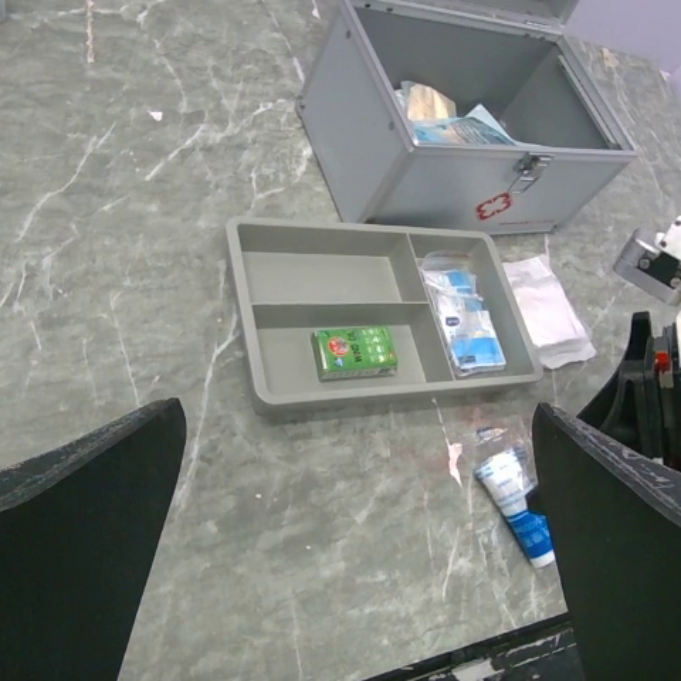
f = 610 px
Measured sideways from the fingers, the position of the blue-and-white tube located at column 501, row 475 is 9 cm right.
The Euclidean distance from the gripper fingertips to the green box located at column 355, row 351 is 29 cm.
